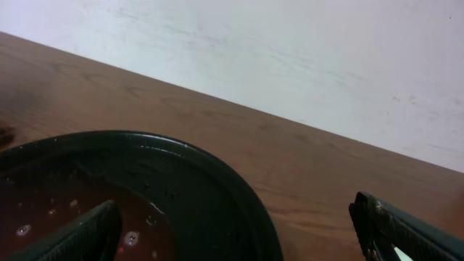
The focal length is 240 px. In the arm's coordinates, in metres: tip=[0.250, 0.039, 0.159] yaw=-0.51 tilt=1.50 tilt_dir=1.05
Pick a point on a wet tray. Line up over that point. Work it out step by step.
Wet tray: at (181, 167)
Going straight down, the gripper lands: below the image
Error right in the image ≈ -0.040 m
Error up in the image ≈ 0.219 m
Image right, in the arm's axes = (cos(yaw), sin(yaw)) = (cos(-0.51), sin(-0.51)) = (0.873, -0.488)
Image up, in the arm's axes = (-sin(yaw), cos(yaw)) = (0.488, 0.873)
Move = error right × image right + error up × image up = -0.040 × (0.873, -0.488) + 0.219 × (0.488, 0.873) = (0.072, 0.211) m
Target = tip + move = (0.250, 0.039) + (0.072, 0.211) = (0.322, 0.250) m
Length of the move = √(0.072² + 0.211²) = 0.223 m
Already lined up (within 0.02 m)? 0.223 ≥ 0.02, so no
